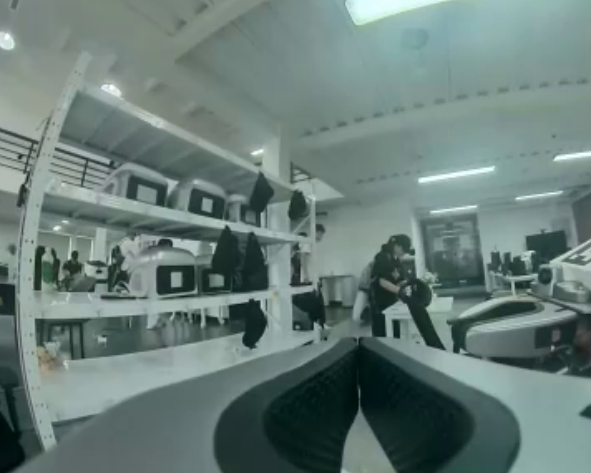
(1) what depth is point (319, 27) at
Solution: Around 1638 mm
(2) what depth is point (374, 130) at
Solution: Around 2921 mm
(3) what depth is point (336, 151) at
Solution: Around 3781 mm
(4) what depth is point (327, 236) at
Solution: Around 5950 mm
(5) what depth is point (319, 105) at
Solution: Around 2708 mm
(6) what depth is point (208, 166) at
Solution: Around 1742 mm
